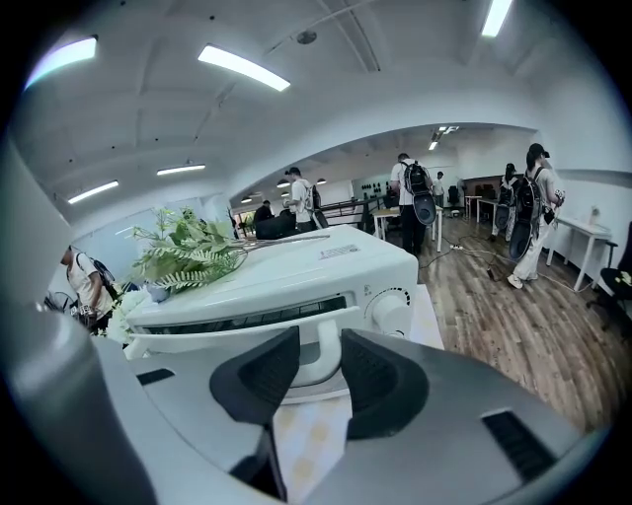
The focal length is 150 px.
please estimate depth for point 304,131
A. 270 cm
B. 170 cm
A
please estimate depth for the toaster oven at 297,271
A. 7 cm
B. 61 cm
C. 15 cm
D. 30 cm
C
please estimate depth for point 180,261
A. 14 cm
B. 7 cm
C. 68 cm
D. 31 cm
A
please estimate depth for point 395,213
A. 415 cm
B. 1099 cm
C. 255 cm
D. 675 cm
C
please estimate depth for point 434,296
A. 50 cm
B. 135 cm
C. 221 cm
D. 82 cm
B
please estimate depth for point 204,139
A. 177 cm
B. 112 cm
C. 71 cm
D. 279 cm
D
Depth estimate for point 377,301, please.
A. 33 cm
B. 21 cm
C. 14 cm
C
